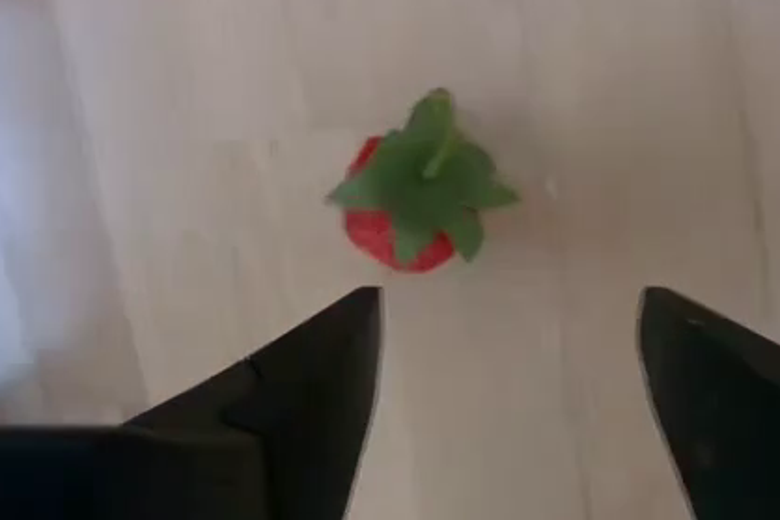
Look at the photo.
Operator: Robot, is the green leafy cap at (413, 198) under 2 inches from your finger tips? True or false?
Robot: true
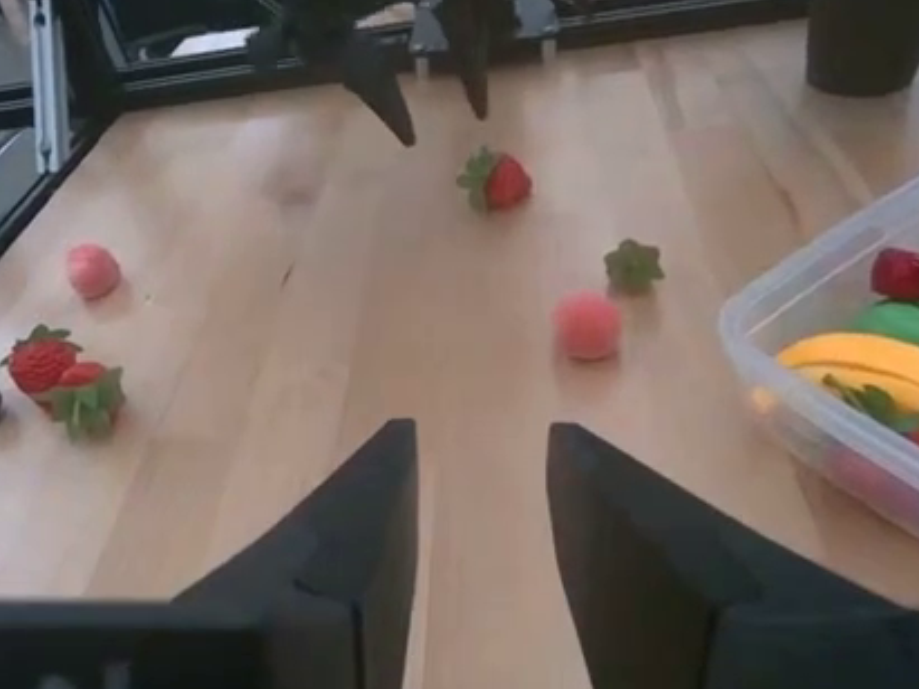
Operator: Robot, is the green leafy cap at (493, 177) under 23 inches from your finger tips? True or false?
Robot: true
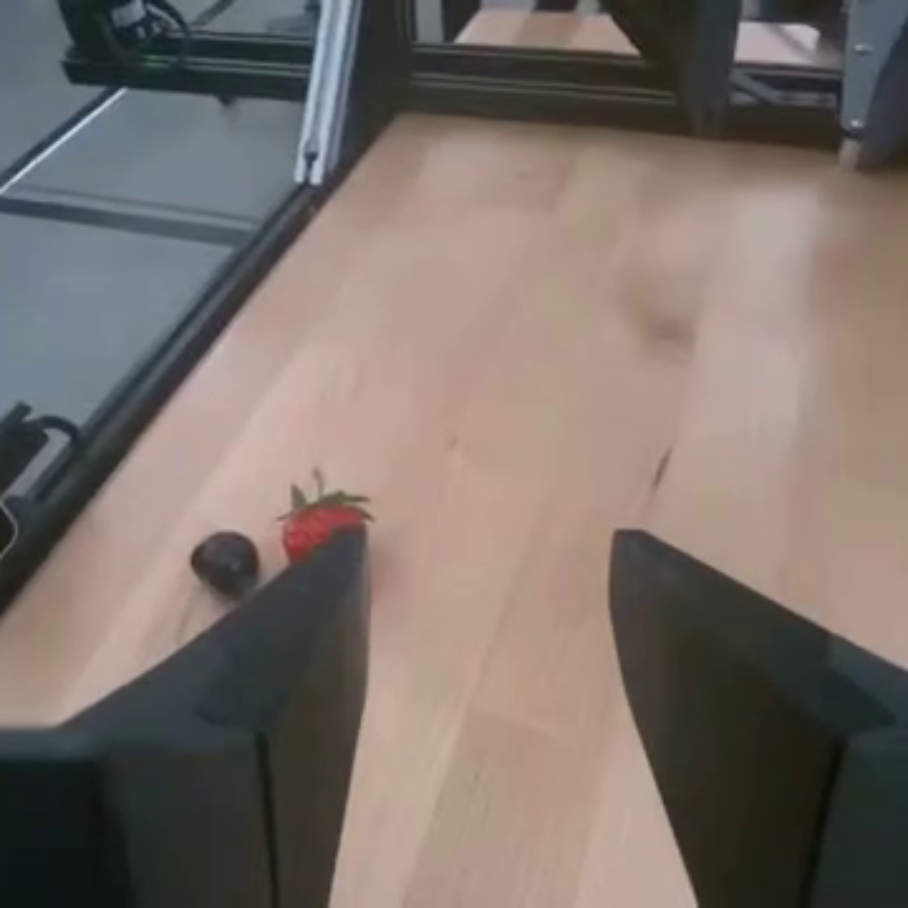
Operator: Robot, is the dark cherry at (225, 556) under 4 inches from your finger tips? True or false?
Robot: false
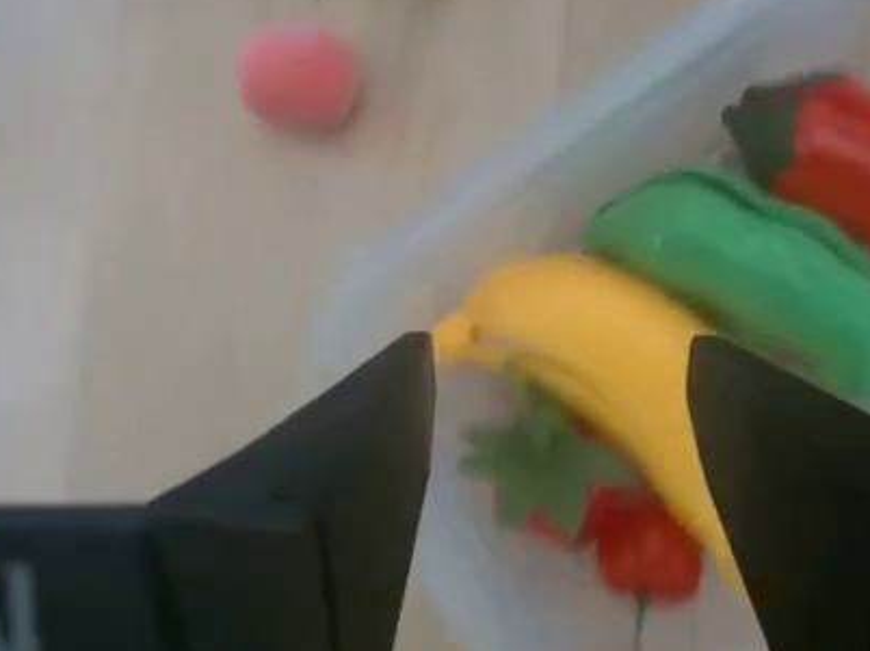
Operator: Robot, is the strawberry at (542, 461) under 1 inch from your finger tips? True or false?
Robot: false
